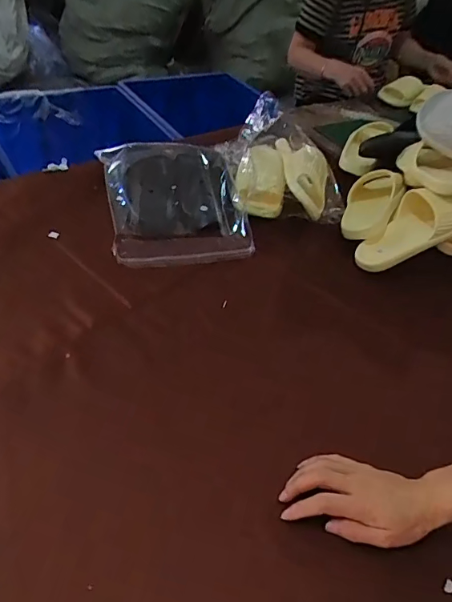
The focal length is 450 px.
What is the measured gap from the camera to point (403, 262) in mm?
812

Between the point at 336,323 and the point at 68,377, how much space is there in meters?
0.423

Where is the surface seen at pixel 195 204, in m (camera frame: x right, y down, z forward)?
(-0.058, -0.187, 0.873)

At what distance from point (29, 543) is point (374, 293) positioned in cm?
62.5

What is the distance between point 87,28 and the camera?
2.482 metres

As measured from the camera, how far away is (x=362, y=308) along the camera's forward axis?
2.510ft

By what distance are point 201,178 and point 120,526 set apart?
1.965 feet

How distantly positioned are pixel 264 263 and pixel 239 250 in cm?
5.1

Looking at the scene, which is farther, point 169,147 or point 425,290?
point 169,147

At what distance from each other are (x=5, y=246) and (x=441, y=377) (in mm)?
723

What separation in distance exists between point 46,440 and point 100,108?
1311mm

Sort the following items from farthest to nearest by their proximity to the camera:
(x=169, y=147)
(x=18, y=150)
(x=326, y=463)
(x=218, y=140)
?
(x=18, y=150)
(x=218, y=140)
(x=169, y=147)
(x=326, y=463)

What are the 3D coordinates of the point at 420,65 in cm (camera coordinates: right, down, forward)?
(76.5, -93.0, 177.9)

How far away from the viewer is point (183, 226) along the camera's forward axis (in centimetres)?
82.8

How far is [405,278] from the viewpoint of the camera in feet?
2.658

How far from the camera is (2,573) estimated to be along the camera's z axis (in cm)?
49.3

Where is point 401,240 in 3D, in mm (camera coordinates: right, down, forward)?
(313, -108, 808)

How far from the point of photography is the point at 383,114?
139.3cm

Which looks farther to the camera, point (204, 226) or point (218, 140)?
point (218, 140)

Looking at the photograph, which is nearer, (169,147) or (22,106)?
(169,147)

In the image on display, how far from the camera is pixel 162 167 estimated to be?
0.894m

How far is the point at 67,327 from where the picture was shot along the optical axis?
0.632 m

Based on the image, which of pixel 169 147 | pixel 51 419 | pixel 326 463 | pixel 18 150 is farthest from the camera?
pixel 18 150
